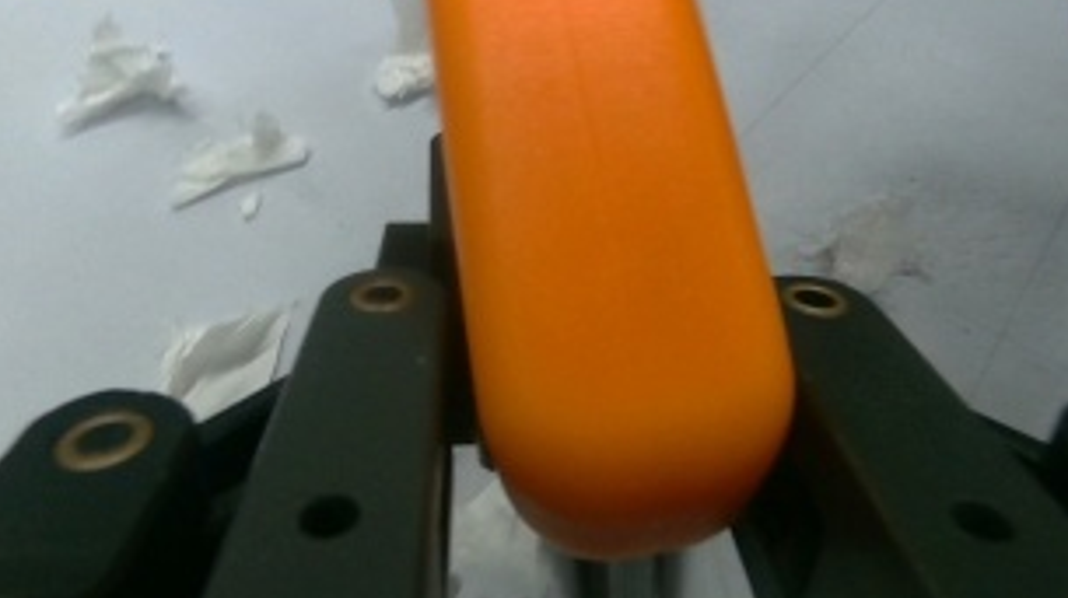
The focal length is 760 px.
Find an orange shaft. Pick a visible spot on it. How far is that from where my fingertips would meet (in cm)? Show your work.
Where the fingertips would meet: at (538, 226), depth ≈ 10.8 cm
Orange shaft: at (621, 302), depth ≈ 7.0 cm
Ahead = object depth - fingertip depth = 7.0 - 10.8 = -3.8 cm
Right of the fingertips ≈ 0.6 cm
Down from the fingertips ≈ 0.9 cm
Total distance = √(ahead² + right² + down²) = √((-3.8)² + 0.6² + 0.9²) = 4.0 cm
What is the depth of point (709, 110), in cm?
7.9
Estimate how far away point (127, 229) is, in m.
0.221
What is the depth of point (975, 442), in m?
0.063
